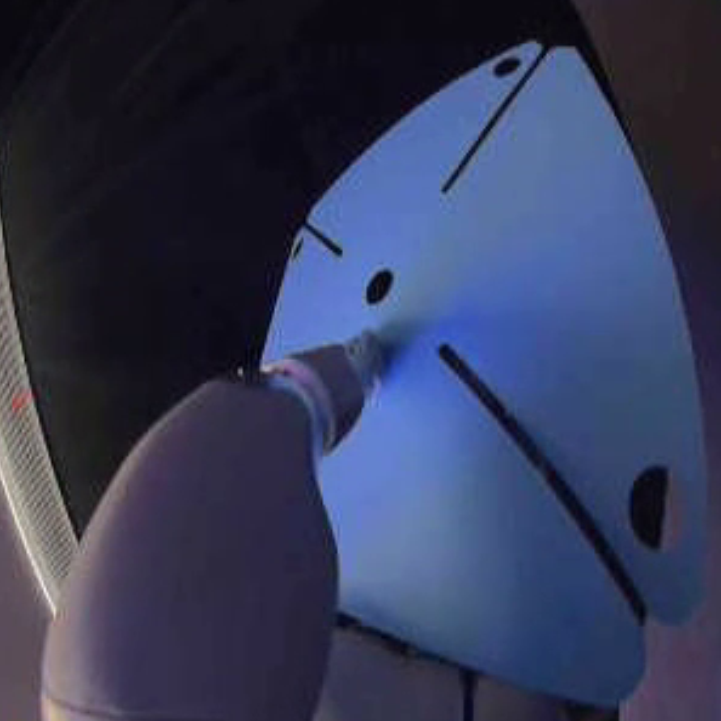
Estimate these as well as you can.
**Along the viewing direction, how far away is point column 134, row 115?**
Estimated at 21.9 inches.

**Along the viewing direction, how far away is point column 241, row 137?**
Estimated at 20.9 inches.

**Along the viewing direction, how far away is point column 137, row 396?**
Estimated at 26.9 inches.

